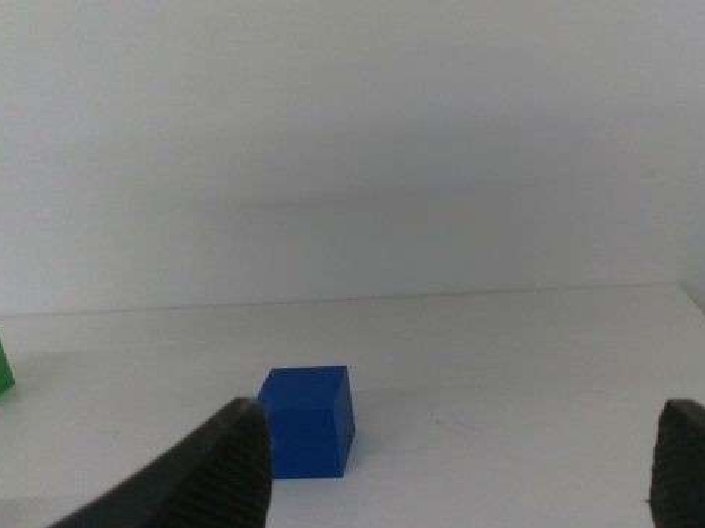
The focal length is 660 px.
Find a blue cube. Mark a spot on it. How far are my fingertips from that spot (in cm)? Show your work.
Where the fingertips would meet: at (459, 447), depth ≈ 11.9 cm
Blue cube: at (305, 399), depth ≈ 40.3 cm
Ahead = object depth − fingertip depth = 40.3 − 11.9 = 28.4 cm
Right of the fingertips ≈ -7.6 cm
Down from the fingertips ≈ 4.8 cm
Straight-line distance = √(ahead² + right² + down²) = √(28.4² + (-7.6)² + 4.8²) = 29.8 cm
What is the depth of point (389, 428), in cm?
46.1
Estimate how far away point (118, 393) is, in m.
0.533
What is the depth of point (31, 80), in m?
0.617
